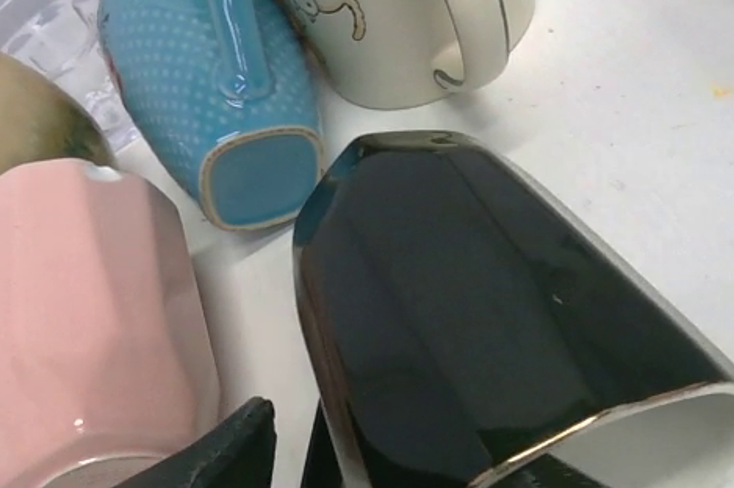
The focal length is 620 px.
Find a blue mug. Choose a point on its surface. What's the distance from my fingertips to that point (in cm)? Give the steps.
Where the fingertips would meet: pixel (367, 410), depth ≈ 14.9 cm
Blue mug: pixel (207, 64), depth ≈ 21.8 cm
Forward = object depth − fingertip depth = 21.8 − 14.9 = 6.9 cm
Right of the fingertips ≈ -5.7 cm
Down from the fingertips ≈ -11.5 cm
Straight-line distance = √(forward² + right² + down²) = √(6.9² + (-5.7)² + (-11.5)²) = 14.6 cm
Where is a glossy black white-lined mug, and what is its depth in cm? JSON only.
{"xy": [482, 338], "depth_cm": 11.2}
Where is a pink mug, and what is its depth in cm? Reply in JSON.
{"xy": [86, 383], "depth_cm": 16.8}
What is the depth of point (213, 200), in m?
0.232
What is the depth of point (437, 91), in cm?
25.7
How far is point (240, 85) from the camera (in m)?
0.214
